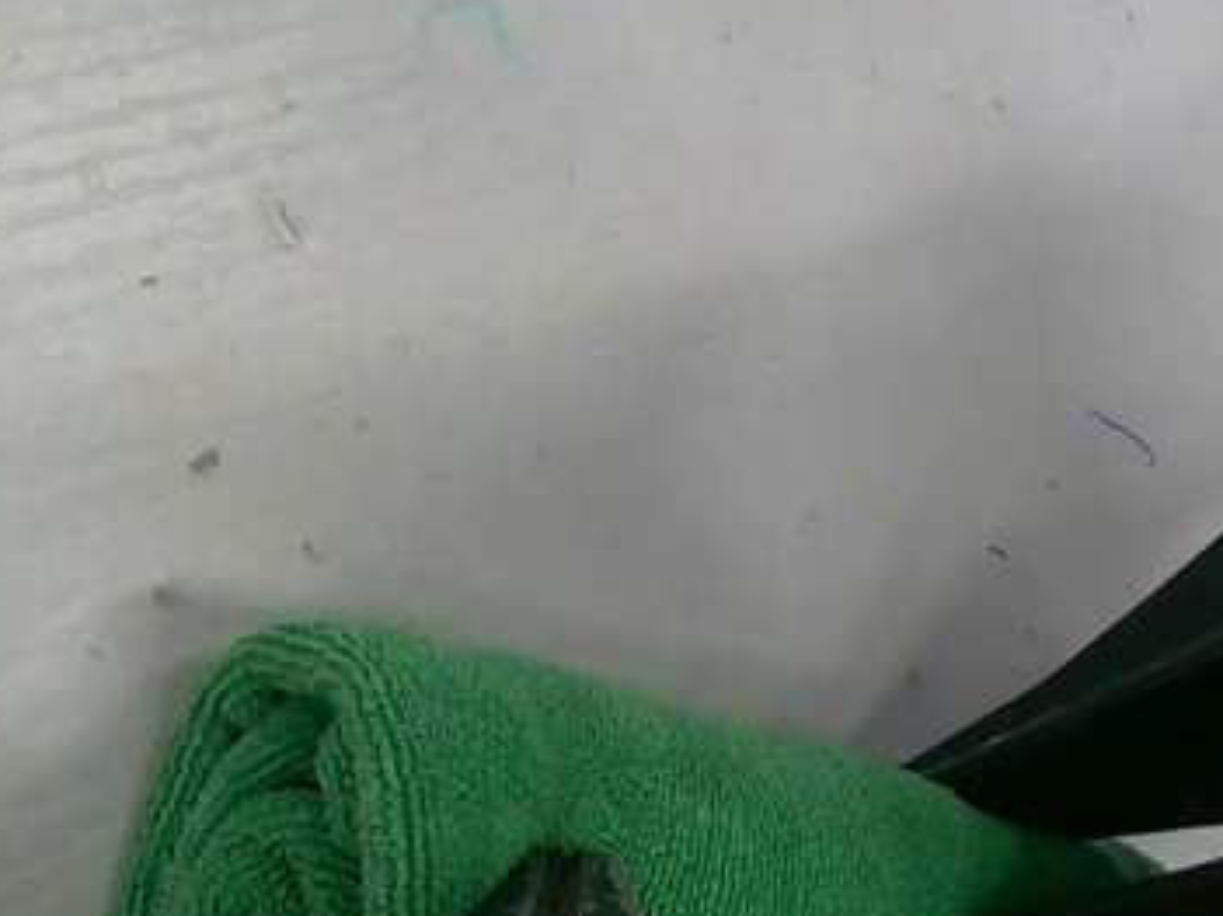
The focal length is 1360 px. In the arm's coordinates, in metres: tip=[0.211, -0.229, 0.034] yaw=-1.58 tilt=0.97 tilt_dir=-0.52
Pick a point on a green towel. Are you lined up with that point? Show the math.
Green towel: at (360, 774)
Where the gripper would land if it went straight down: (444, 831)
Error right in the image ≈ -0.027 m
Error up in the image ≈ 0.013 m
Image right, in the arm's axes = (cos(yaw), sin(yaw)) = (cos(-1.58), sin(-1.58)) = (-0.009, -1.000)
Image up, in the arm's axes = (-sin(yaw), cos(yaw)) = (1.000, -0.009)
Move = error right · image right + error up · image up = -0.027 · (-0.009, -1.000) + 0.013 · (1.000, -0.009) = (0.013, 0.027) m
Target = tip + move = (0.211, -0.229) + (0.013, 0.027) = (0.224, -0.202) m
Distance to move = √(0.013² + 0.027²) = 0.030 m
Lined up (within 0.02 m)? 0.030 ≥ 0.02, so no
